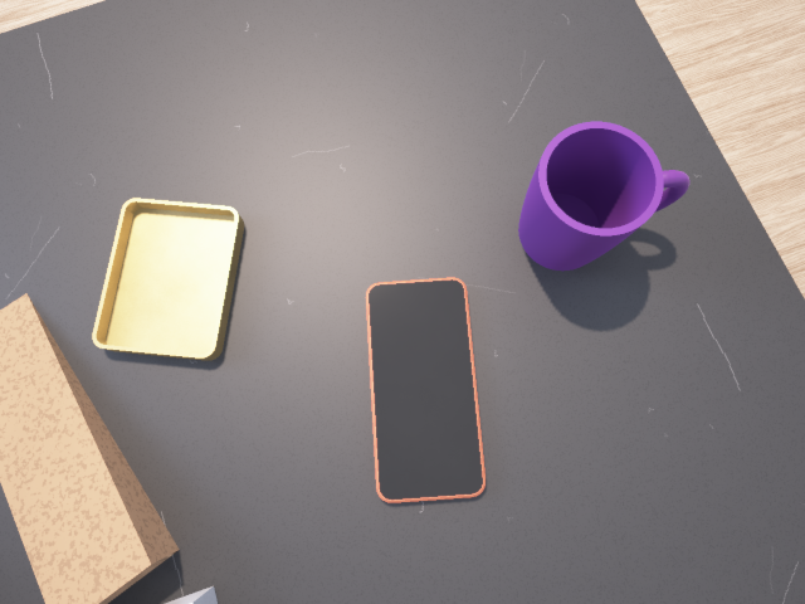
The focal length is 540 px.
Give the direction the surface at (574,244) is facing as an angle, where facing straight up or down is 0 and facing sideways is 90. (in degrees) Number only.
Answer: 88
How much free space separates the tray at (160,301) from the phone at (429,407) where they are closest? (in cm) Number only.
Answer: 9.4
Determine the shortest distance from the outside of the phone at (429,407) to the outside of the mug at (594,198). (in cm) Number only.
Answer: 5.0
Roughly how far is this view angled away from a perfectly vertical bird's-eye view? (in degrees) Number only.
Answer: 13
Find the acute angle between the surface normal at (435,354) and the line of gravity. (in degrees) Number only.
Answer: 0
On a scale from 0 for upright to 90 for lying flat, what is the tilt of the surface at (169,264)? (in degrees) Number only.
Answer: 90
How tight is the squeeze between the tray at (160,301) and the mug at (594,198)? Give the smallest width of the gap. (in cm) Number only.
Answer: 19.5
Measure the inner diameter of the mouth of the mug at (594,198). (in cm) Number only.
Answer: 6.1
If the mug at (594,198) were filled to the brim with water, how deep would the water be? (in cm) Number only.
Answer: 7.9
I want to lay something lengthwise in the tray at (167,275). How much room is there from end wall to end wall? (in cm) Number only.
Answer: 10.2
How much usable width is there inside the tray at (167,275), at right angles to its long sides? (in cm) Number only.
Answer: 7.8
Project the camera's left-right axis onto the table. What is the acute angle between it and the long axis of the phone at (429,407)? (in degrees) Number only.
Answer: 86
